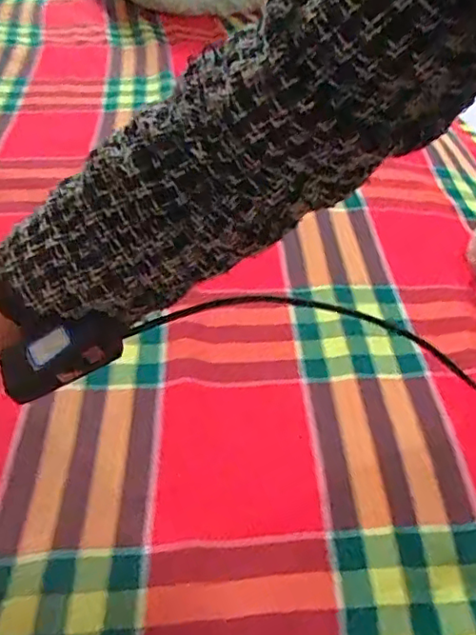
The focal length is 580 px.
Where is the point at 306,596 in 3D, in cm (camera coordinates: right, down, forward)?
(4.4, 18.1, 40.4)

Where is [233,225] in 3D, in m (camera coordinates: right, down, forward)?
(-0.003, -0.053, 0.329)

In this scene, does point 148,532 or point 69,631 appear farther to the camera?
point 148,532

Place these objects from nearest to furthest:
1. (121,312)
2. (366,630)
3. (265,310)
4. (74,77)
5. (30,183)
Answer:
(121,312) → (366,630) → (265,310) → (30,183) → (74,77)

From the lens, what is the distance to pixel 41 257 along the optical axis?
340 mm

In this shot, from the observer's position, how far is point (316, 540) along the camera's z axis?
429 mm

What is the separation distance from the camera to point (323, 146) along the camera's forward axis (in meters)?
0.272

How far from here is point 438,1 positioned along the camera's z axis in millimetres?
224

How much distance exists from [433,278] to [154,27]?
2.315ft

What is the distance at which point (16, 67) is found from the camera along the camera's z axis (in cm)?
96.6

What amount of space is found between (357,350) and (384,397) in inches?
1.95

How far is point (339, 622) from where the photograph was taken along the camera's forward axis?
15.55 inches

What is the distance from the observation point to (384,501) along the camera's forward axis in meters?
0.470

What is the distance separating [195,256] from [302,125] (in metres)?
0.106

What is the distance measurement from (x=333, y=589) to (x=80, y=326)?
24.2 cm

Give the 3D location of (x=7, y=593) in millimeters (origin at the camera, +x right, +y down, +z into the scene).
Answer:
(-151, 179, 390)

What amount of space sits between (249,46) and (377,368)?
34.1cm

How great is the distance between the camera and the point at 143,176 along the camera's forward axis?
313 mm

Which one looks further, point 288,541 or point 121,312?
point 288,541

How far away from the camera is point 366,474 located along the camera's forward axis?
0.482 meters

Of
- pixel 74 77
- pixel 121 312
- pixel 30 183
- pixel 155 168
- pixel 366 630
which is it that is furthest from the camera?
pixel 74 77

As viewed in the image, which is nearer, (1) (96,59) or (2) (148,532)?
(2) (148,532)

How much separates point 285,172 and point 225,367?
271 millimetres
